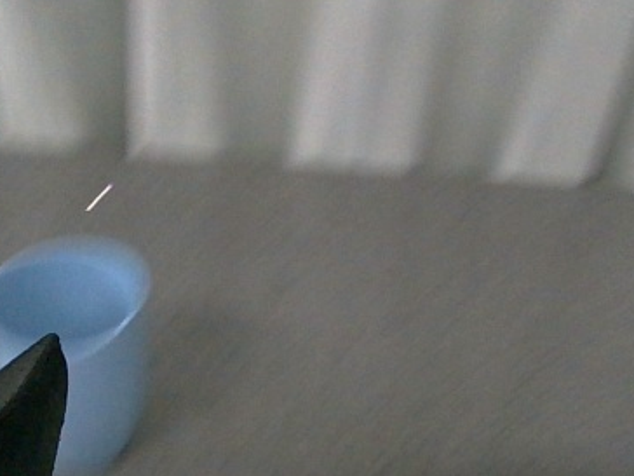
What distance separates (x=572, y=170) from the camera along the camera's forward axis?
67.1cm

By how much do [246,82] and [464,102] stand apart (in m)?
0.20

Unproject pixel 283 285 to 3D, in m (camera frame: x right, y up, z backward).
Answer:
(-0.025, -0.034, -0.505)

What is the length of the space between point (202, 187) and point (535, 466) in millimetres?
350

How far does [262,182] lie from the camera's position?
619mm

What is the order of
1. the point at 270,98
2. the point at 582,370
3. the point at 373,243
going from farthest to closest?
the point at 270,98, the point at 373,243, the point at 582,370

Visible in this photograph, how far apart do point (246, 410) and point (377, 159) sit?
325 mm

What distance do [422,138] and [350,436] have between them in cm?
34.2

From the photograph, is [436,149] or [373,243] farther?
[436,149]

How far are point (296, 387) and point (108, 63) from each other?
14.66 inches

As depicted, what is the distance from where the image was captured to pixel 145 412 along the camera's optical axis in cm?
40.2

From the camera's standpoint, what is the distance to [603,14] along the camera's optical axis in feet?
1.87

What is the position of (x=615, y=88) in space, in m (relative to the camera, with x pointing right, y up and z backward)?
(0.264, 0.133, -0.623)

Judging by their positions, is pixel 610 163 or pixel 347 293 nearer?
pixel 347 293

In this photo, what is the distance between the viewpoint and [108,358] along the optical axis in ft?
1.06

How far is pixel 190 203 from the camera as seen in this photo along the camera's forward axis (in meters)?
0.58

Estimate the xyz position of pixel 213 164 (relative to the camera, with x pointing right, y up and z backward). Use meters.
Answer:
(-0.096, 0.068, -0.638)

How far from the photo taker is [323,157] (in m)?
0.66

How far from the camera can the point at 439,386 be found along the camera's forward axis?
0.44 meters

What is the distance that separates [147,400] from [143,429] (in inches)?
0.86

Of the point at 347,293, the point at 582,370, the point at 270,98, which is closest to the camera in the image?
the point at 582,370

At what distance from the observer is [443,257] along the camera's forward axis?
0.55 metres

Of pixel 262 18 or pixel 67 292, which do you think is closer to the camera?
pixel 67 292
